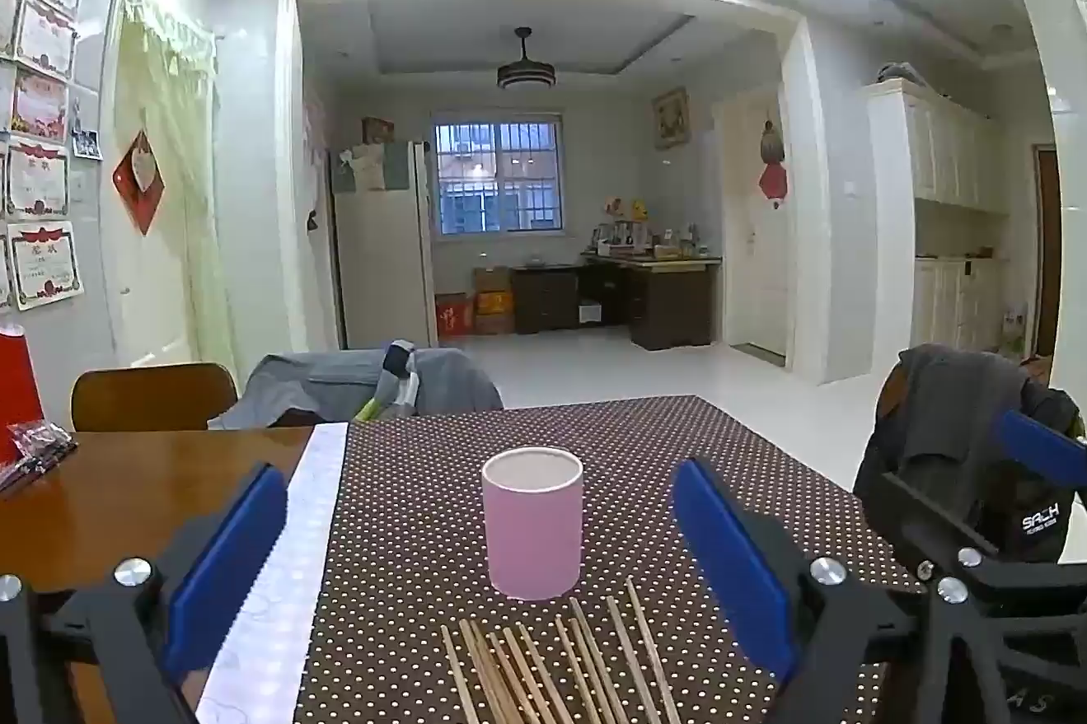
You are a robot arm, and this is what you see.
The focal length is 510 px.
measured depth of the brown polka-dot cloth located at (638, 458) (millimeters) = 625
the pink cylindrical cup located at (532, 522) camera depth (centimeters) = 37.3
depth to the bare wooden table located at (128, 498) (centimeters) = 52.7
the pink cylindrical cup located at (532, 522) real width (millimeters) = 79
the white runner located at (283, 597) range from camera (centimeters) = 37.8
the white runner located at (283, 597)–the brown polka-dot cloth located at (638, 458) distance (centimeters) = 45.9
